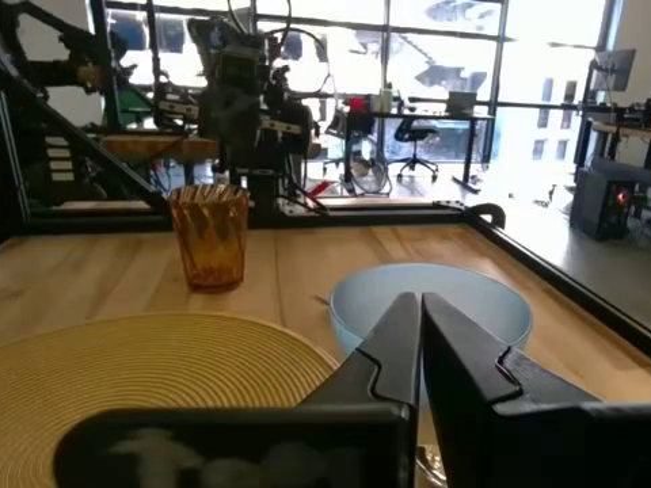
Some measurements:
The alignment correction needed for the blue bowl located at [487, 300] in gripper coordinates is 86 millimeters to the right and 146 millimeters down.
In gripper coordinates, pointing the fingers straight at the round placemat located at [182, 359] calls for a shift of 189 millimeters to the left and 178 millimeters down.
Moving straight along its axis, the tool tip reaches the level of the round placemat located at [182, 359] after 230 millimeters.
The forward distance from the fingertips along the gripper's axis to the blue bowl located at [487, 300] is 282 millimeters.
